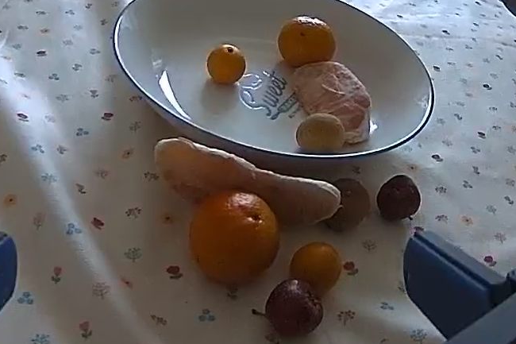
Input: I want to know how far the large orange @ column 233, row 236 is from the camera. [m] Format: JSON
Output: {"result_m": 0.251}
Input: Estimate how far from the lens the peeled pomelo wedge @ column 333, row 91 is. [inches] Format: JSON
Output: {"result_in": 14.6}
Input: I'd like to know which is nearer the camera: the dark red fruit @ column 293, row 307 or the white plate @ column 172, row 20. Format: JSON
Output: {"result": "dark red fruit"}
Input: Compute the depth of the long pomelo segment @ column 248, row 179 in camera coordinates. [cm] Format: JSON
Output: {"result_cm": 27.6}
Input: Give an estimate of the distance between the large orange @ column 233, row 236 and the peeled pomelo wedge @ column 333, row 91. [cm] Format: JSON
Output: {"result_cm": 15.1}
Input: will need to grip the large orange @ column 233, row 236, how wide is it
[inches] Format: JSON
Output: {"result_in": 1.6}
